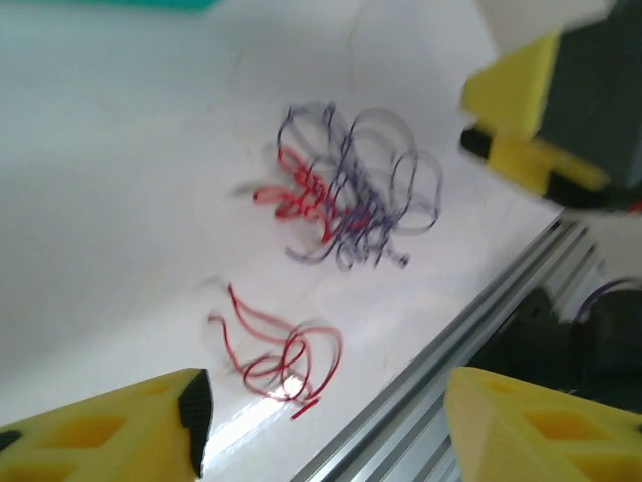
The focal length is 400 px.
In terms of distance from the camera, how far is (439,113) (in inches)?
16.31

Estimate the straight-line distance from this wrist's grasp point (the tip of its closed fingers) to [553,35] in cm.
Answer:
13.3

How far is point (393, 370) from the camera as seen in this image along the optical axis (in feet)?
0.979

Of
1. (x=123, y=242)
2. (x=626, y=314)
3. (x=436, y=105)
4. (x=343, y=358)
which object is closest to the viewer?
(x=123, y=242)

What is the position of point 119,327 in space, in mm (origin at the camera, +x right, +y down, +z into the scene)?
(-101, 44, 195)

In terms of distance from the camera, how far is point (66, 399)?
6.94 inches

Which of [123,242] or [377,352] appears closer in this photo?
[123,242]

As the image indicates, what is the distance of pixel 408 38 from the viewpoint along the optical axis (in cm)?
41.1

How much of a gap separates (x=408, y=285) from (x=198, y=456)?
261 millimetres

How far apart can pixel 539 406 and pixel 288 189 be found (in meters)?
0.224

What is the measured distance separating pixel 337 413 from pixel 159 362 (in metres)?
0.122

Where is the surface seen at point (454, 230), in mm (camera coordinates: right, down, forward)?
(130, -10, 385)

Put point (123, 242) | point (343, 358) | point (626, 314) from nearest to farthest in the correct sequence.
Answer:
point (123, 242) < point (343, 358) < point (626, 314)

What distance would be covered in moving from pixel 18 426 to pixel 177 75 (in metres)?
0.225

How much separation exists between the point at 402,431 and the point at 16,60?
0.327 m

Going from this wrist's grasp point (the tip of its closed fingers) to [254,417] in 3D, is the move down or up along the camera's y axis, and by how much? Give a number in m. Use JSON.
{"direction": "down", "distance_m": 0.067}

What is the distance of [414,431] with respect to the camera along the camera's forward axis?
0.298 metres

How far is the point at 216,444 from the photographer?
210 mm

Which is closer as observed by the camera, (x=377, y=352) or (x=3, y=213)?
(x=3, y=213)

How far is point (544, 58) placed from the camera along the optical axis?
0.431 feet

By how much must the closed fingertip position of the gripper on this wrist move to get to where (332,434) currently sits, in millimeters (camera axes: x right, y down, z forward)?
(6, 91, 161)

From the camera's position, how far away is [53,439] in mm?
63

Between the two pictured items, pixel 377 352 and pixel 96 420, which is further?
pixel 377 352

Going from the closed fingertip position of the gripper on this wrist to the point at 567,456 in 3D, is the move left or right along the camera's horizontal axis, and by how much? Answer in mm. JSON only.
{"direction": "right", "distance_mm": 34}

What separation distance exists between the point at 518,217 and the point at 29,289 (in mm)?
470

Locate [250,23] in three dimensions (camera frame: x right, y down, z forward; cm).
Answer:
(-5.2, -15.9, 28.7)

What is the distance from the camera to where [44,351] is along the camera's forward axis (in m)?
0.175
